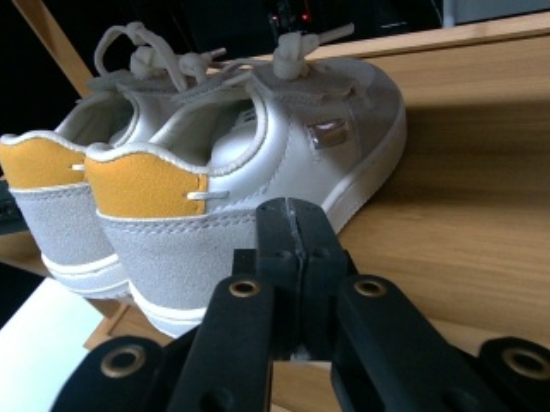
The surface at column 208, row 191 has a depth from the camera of 13.1 centimetres.
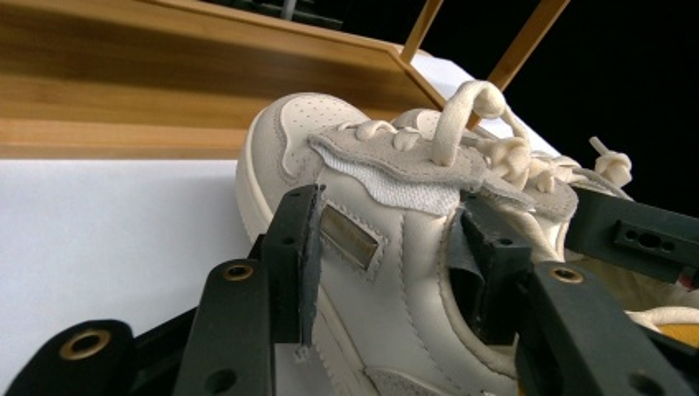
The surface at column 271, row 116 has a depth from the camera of 14.7 centimetres.
